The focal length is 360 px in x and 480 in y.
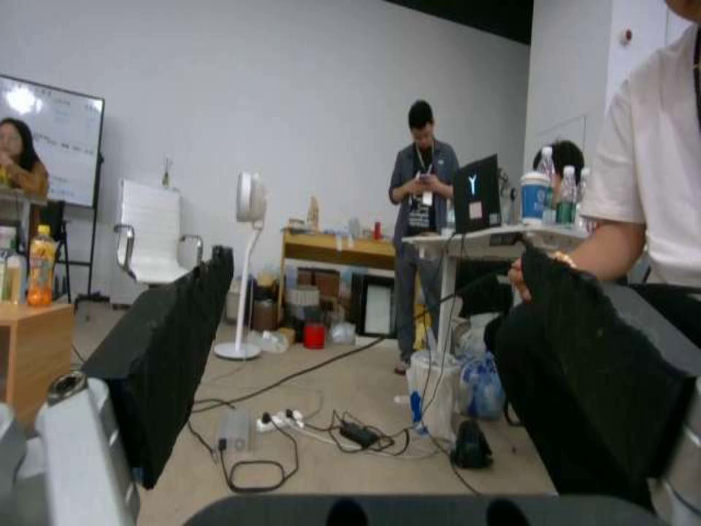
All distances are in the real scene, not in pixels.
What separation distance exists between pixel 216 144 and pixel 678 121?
4.018 m

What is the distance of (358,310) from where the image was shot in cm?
346.0

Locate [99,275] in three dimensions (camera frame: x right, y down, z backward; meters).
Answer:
(-2.675, 0.110, -3.708)

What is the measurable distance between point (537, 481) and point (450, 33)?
14.227ft

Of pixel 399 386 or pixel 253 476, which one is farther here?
pixel 399 386

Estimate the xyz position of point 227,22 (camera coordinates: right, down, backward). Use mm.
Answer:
(-1419, -2010, -3975)

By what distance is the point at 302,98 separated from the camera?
417.5cm

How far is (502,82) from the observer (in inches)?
188.81

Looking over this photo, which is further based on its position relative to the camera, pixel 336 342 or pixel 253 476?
pixel 336 342

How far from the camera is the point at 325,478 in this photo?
4.081ft

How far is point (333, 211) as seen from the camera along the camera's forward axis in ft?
13.937

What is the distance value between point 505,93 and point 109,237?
498.8cm

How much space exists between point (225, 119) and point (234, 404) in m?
2.952

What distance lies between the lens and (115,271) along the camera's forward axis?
12.274 feet

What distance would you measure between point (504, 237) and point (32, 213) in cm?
296.7

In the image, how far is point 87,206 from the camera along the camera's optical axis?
355.2 centimetres

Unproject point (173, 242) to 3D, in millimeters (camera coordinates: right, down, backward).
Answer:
(-1402, -107, -2752)

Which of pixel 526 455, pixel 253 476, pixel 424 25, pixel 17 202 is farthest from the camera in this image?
pixel 424 25

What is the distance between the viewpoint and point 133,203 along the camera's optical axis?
2.581m

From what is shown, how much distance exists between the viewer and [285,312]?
3267mm

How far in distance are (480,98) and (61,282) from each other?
4979 mm

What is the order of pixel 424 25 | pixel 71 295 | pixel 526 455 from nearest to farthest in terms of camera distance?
pixel 526 455 < pixel 71 295 < pixel 424 25

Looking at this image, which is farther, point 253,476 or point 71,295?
point 71,295
